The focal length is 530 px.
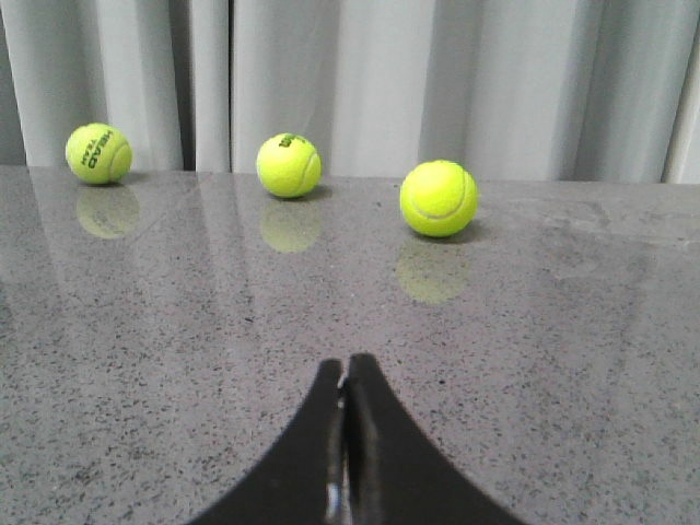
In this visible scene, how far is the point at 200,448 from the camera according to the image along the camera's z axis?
0.771ft

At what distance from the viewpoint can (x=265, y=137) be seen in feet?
2.18

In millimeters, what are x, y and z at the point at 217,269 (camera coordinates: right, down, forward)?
(-108, 15, 423)

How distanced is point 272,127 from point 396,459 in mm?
615

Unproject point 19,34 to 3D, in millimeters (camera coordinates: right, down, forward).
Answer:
(-380, -246, 610)

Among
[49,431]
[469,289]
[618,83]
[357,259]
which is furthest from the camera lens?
[618,83]

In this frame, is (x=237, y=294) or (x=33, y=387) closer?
(x=33, y=387)

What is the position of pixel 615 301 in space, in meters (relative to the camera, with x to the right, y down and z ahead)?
(0.171, 0.033, 0.353)

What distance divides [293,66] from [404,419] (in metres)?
0.60

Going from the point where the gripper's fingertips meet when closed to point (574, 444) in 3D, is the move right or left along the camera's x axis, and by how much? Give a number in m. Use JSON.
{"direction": "right", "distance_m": 0.095}

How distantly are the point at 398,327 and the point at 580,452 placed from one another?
125mm

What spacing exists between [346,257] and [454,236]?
0.11 m

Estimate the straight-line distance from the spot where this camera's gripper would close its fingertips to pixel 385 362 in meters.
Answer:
0.18

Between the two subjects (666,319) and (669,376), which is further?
(666,319)

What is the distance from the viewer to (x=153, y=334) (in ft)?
1.08

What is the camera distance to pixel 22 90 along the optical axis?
0.64 m

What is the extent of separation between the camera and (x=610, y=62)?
644mm

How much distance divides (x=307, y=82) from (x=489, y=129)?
0.23 meters

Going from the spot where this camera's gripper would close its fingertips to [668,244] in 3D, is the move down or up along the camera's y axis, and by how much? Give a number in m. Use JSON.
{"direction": "up", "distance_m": 0.038}

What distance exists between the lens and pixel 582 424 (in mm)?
245

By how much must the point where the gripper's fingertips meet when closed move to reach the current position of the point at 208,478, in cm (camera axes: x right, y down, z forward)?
(-6.0, 6.0, 10.0)

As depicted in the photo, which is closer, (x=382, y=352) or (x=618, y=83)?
(x=382, y=352)

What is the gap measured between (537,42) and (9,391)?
0.60 m

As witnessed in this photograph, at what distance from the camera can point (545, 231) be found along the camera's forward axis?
0.48 metres

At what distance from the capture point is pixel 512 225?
49.9cm

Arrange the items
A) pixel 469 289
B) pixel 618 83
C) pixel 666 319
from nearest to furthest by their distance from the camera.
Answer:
pixel 666 319 → pixel 469 289 → pixel 618 83

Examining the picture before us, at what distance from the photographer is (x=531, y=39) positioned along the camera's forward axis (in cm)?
62.0
